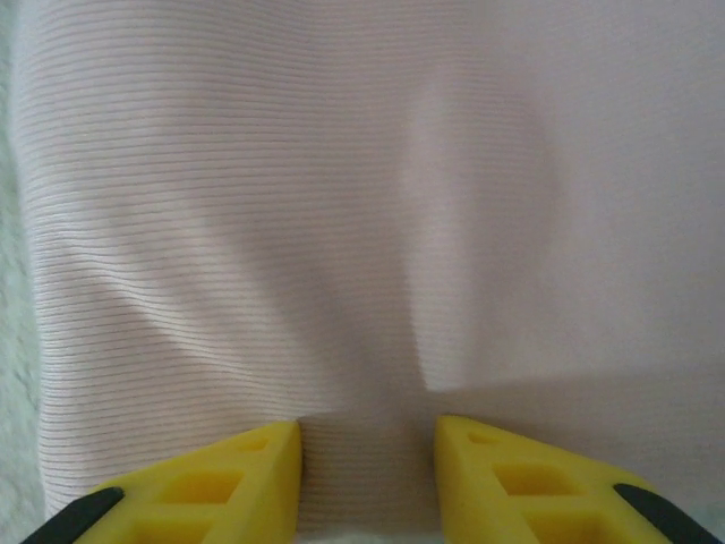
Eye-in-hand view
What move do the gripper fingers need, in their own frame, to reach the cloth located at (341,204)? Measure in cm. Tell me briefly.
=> 0.6 centimeters to the left, 4.2 centimeters up and 3.3 centimeters forward in the hand's frame.
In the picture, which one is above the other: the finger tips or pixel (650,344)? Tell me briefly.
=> In the picture, pixel (650,344) is above the finger tips.
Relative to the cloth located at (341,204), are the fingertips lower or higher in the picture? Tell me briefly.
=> In the picture, the fingertips appear lower than the cloth located at (341,204).
